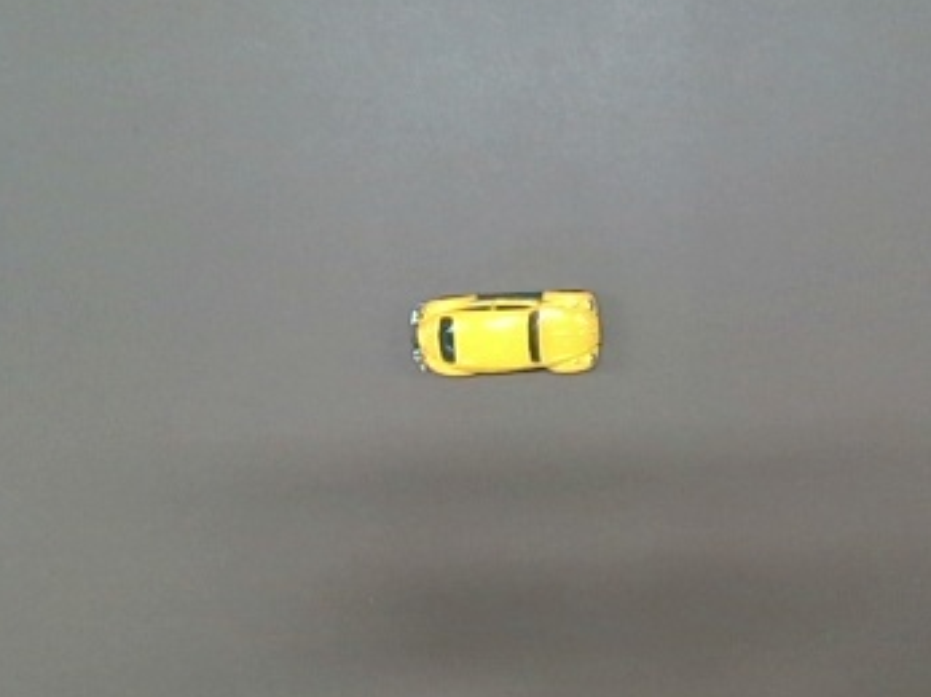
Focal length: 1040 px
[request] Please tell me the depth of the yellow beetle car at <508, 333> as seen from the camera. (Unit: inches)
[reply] 23.1 inches
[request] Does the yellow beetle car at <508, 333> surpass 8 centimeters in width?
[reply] no
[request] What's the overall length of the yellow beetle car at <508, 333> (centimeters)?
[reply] 10.6 centimeters
